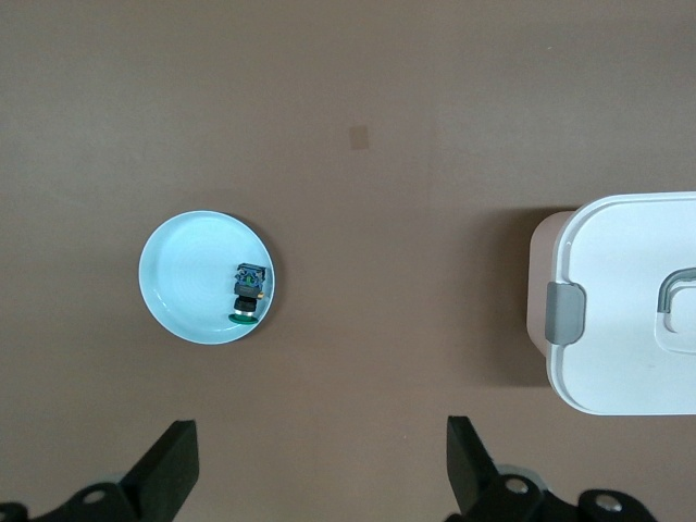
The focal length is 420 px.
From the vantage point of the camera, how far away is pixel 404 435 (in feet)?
2.024

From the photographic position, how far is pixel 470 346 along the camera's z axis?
23.31 inches

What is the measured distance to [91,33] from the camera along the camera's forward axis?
1.740ft

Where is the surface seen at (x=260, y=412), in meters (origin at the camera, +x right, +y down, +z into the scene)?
(-0.133, 0.215, 0.615)

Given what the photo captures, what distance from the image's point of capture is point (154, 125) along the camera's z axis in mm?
548

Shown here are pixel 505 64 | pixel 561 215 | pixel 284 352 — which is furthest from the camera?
pixel 284 352

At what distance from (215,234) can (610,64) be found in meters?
0.553

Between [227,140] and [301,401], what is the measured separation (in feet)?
1.236

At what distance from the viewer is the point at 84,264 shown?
58.2 centimetres

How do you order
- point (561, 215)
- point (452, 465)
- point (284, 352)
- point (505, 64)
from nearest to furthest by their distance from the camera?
point (452, 465), point (561, 215), point (505, 64), point (284, 352)

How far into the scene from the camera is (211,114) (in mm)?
545

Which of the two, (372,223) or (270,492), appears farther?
(270,492)

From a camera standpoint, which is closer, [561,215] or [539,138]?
[561,215]

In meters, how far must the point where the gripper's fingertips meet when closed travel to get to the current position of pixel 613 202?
0.383

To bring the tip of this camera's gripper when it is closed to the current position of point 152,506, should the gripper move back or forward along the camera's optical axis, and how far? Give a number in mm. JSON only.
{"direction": "back", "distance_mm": 48}

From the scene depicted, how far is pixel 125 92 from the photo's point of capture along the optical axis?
1.778 feet

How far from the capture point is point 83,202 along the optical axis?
0.567m

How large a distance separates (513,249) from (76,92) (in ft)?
2.007

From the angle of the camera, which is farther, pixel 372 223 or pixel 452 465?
pixel 372 223

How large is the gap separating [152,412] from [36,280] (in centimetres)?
24.9

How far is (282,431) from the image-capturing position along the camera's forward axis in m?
0.620

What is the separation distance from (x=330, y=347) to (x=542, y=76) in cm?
45.2

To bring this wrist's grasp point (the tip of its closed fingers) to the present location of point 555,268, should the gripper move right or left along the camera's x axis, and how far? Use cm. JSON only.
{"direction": "right", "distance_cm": 21.7}

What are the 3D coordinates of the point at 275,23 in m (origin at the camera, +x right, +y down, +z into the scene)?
(-0.095, -0.304, 0.524)

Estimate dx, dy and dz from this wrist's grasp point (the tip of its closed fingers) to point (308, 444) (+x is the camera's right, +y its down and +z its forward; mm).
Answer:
(-54, 202, 458)

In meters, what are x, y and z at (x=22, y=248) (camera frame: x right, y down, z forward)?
(-0.457, -0.024, 0.580)

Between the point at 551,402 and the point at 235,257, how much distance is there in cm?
49.5
